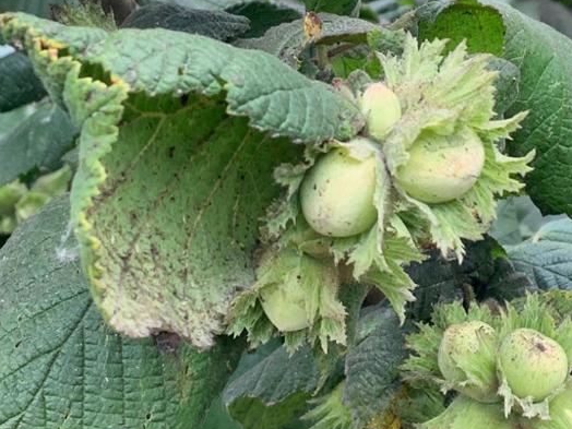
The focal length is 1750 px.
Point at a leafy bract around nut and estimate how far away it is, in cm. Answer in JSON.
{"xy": [393, 181], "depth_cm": 38.5}
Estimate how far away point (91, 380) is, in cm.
39.4
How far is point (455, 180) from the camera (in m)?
0.39
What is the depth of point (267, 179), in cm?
39.1
